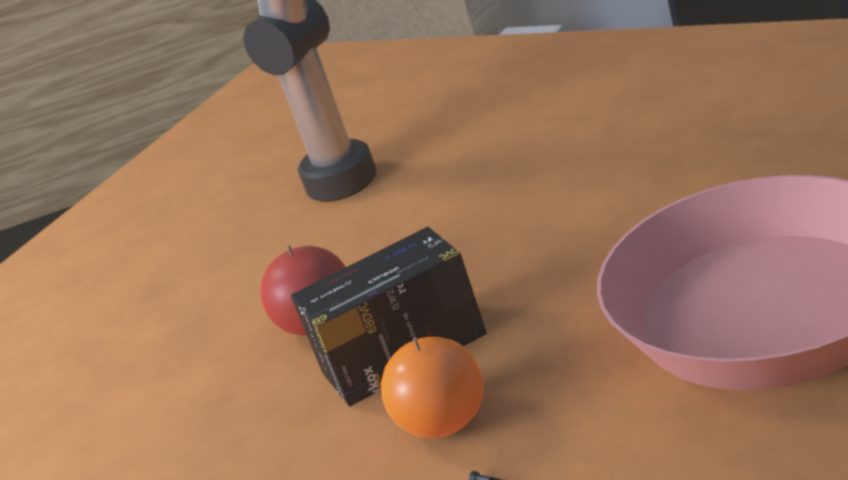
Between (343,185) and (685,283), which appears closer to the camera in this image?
(685,283)

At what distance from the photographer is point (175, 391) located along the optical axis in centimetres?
112.8

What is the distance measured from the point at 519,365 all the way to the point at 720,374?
0.575 ft

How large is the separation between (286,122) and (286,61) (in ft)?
0.986

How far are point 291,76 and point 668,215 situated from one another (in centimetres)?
42.9

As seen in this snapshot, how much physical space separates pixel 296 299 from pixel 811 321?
39.3 centimetres

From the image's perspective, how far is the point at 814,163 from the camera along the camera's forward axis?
1141mm

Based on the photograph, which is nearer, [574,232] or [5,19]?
[574,232]

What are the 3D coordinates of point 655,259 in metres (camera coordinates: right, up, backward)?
(0.186, -0.016, -1.050)

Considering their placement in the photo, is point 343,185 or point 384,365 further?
point 343,185

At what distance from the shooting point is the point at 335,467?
3.193ft

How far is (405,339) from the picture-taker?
40.63 inches

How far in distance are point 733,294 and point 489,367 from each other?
7.75 inches

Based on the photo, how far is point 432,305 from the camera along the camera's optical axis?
103.1 centimetres

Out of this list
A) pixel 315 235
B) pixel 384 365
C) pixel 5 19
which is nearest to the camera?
pixel 384 365

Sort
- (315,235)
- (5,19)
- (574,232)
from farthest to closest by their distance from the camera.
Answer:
(5,19), (315,235), (574,232)

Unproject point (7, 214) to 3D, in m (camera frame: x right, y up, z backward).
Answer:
(-1.131, 0.069, -3.541)

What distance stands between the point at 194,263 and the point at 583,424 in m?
0.534

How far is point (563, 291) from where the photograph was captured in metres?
1.085

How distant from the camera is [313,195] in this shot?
1.355 m

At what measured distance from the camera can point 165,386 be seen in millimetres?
1140

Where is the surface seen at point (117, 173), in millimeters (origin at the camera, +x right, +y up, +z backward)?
(-373, 81, -1588)

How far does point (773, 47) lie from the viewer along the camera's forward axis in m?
1.359
